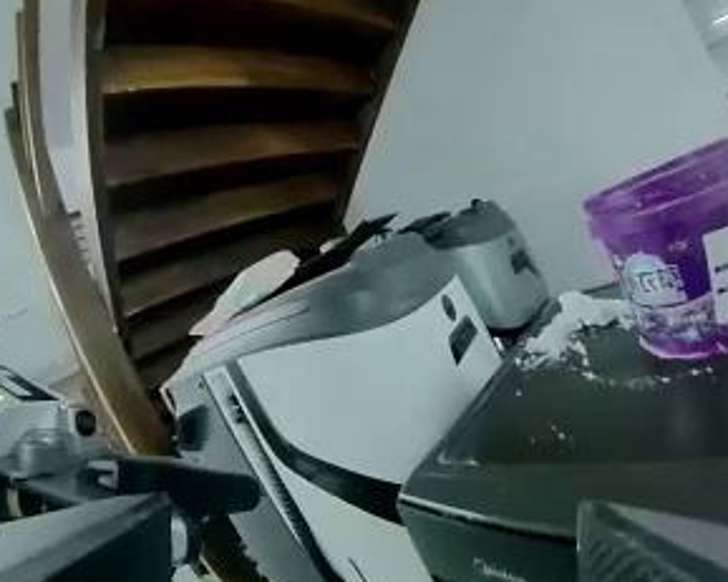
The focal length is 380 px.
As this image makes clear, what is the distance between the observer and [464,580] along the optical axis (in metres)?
0.272

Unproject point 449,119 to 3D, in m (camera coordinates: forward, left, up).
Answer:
(1.502, -0.349, 0.713)

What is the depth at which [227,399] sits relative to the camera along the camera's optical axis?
655mm

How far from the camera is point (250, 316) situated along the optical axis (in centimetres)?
67.0

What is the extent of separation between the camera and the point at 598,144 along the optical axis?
1.203m

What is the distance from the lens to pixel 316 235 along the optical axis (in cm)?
206.9

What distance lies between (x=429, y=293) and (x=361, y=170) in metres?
1.342

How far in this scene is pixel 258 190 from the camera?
161.2 centimetres

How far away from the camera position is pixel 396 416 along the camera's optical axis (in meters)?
0.550

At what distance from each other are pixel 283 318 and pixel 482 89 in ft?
4.236

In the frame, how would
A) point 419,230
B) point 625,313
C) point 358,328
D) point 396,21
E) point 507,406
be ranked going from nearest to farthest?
1. point 507,406
2. point 625,313
3. point 358,328
4. point 419,230
5. point 396,21

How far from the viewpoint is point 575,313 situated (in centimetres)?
49.2

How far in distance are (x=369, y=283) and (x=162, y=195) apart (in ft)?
3.462

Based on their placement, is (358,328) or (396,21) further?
(396,21)

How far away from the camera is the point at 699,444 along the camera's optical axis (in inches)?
7.59

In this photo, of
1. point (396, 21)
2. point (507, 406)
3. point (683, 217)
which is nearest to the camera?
point (683, 217)

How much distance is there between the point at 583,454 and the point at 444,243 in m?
0.958

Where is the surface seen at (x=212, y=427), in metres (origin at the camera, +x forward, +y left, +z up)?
(0.707, 0.305, -0.269)

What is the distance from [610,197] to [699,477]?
23.9cm

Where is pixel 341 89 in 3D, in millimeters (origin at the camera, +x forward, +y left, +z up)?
(1482, 95, 827)

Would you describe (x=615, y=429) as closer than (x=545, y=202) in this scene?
Yes

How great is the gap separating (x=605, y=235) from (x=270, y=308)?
0.505m

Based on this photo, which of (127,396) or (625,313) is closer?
(625,313)
